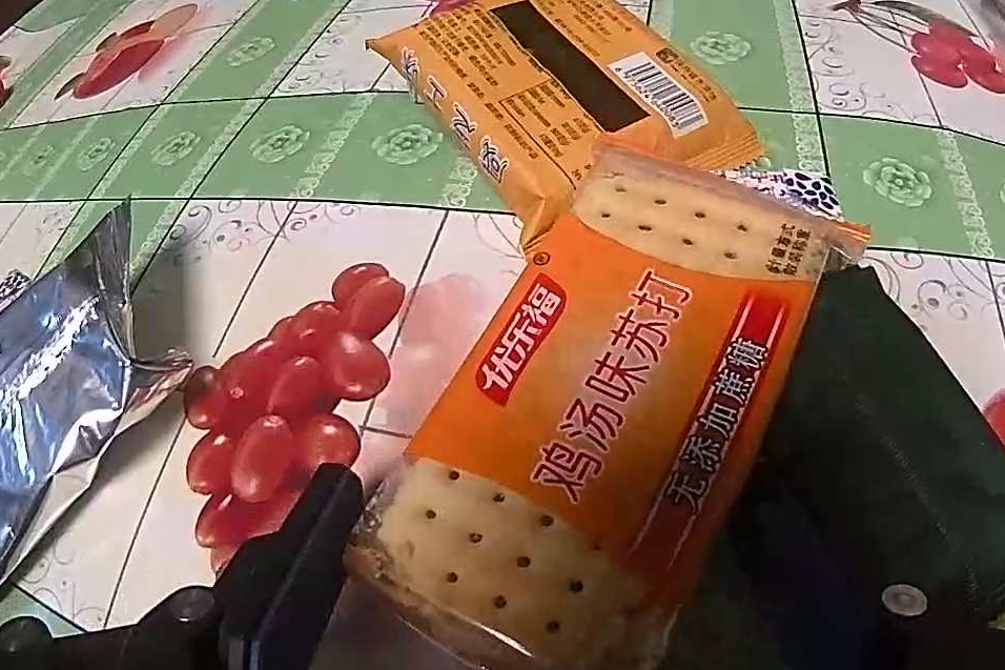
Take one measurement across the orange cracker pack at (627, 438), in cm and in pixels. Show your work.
True size ≈ 5.3 cm
Endpoints: (461, 367), (741, 487)
Apparent size = √((741 - 461)² + (487 - 367)²) = 305 px
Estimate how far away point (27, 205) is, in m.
0.212
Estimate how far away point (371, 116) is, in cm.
21.0
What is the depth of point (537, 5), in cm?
18.7
